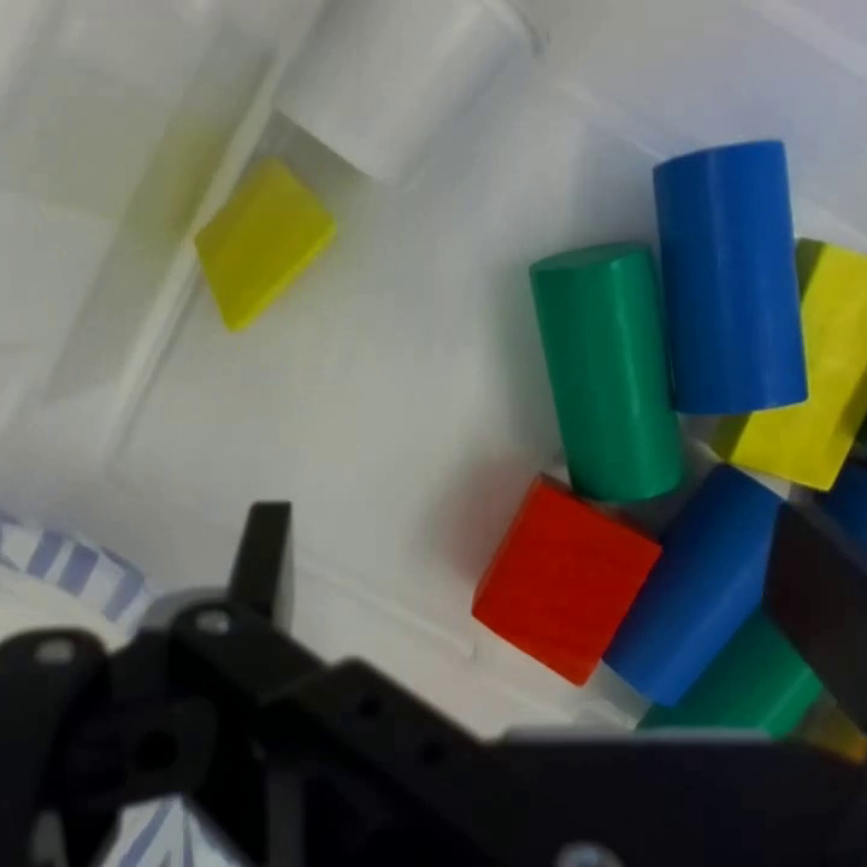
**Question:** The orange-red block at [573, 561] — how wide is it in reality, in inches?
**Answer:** 1.4 inches

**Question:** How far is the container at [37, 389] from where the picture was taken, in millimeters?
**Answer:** 238 millimeters

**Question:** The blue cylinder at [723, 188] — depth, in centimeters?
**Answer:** 19.9 centimeters

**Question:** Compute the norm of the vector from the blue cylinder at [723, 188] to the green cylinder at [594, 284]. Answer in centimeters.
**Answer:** 3.5 centimeters

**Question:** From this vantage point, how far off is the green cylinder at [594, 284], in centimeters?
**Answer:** 20.7 centimeters

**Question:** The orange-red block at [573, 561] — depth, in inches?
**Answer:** 8.9 inches

